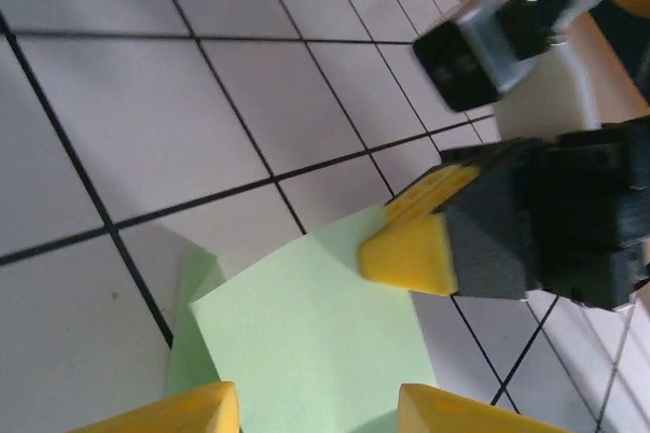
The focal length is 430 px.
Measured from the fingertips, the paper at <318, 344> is 0.073 m away.
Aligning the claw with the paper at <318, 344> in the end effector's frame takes 0.001 m right and 0.035 m down.
